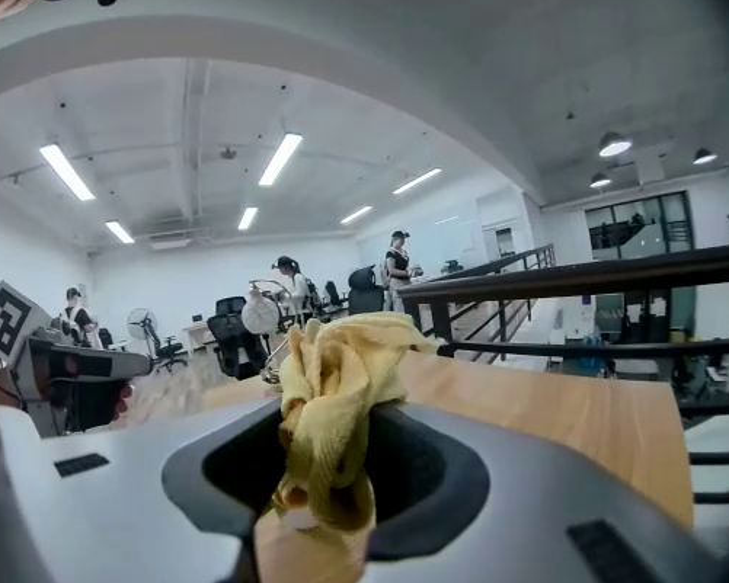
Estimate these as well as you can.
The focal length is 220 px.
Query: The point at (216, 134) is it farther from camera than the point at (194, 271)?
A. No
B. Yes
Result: A. No
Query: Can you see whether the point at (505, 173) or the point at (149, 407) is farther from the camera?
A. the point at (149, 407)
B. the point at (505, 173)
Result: B. the point at (505, 173)
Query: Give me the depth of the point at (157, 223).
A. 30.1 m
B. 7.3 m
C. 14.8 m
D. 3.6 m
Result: D. 3.6 m
